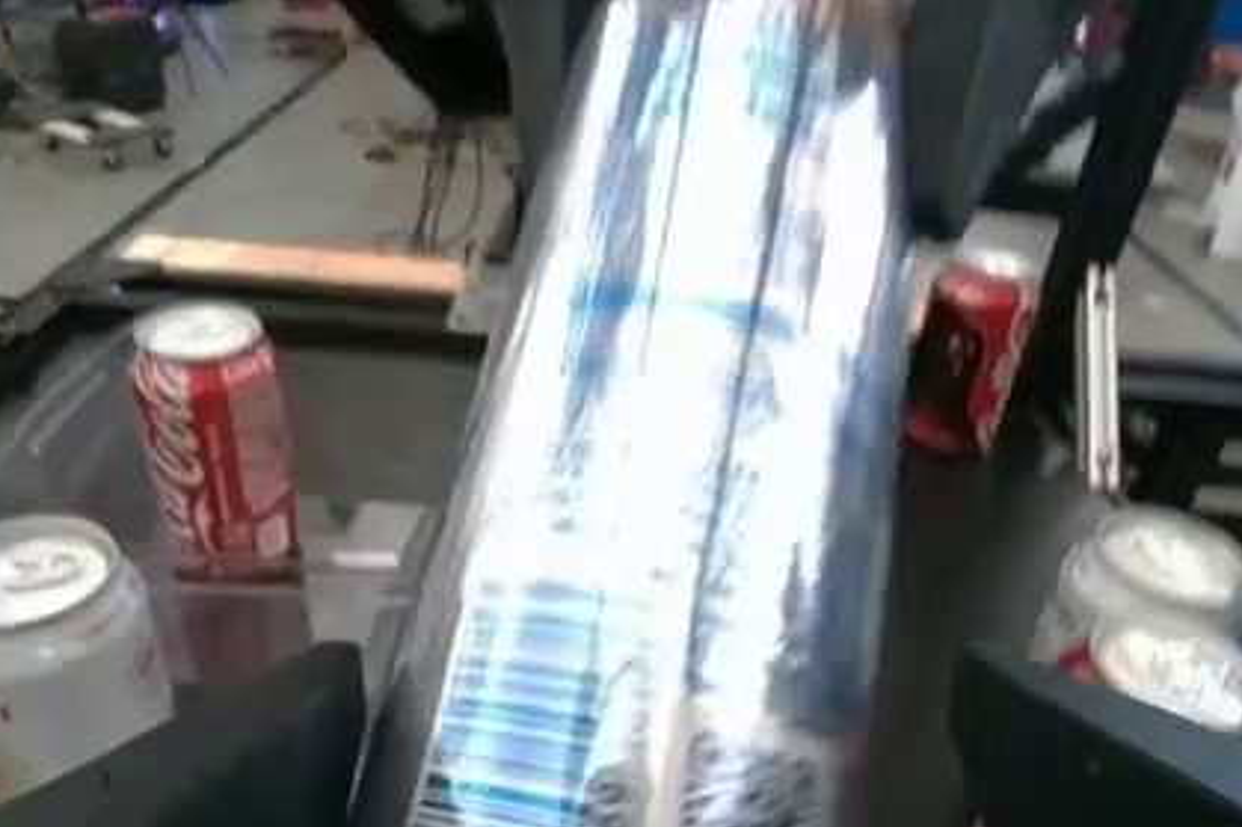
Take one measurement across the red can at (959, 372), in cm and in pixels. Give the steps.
Physical size ~ 13.5 cm
Edges: (934, 448), (999, 251)
Size in the image = sqrt((999 - 934)**2 + (448 - 251)**2) = 207 px
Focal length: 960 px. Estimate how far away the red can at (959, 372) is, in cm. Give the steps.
Distance from the camera = focal length * physical size / size in the image = 960 * 13.5 / 207 = 62.6 cm
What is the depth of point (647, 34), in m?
0.123
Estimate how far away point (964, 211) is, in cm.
13.0
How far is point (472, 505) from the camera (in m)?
0.099
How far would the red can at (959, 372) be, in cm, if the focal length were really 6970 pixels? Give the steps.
Distance from the camera = focal length * physical size / size in the image = 6970 * 13.5 / 207 = 454.6 cm
